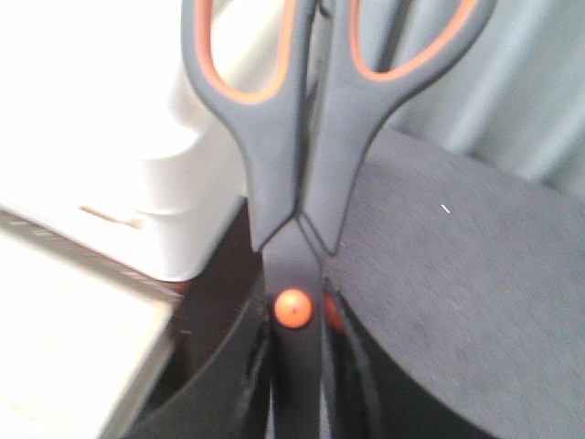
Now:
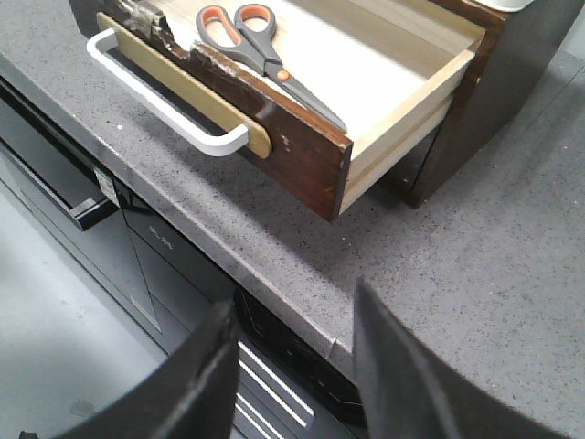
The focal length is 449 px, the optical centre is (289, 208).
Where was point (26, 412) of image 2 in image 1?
out of view
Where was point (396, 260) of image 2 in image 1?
out of view
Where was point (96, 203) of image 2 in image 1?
out of view
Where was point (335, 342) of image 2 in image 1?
out of view
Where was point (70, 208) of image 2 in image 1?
out of view
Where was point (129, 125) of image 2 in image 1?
out of view
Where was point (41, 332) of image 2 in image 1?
out of view
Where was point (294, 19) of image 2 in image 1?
out of view
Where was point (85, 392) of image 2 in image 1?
out of view
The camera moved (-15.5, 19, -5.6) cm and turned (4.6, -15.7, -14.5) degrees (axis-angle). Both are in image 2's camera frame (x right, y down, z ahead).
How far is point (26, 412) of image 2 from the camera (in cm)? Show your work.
Same point in image 1: out of view, so can't triangulate
Depth by eye ≈ 112.6 cm
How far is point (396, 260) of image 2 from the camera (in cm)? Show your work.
Same point in image 1: out of view, so can't triangulate
Depth by eye ≈ 42.9 cm
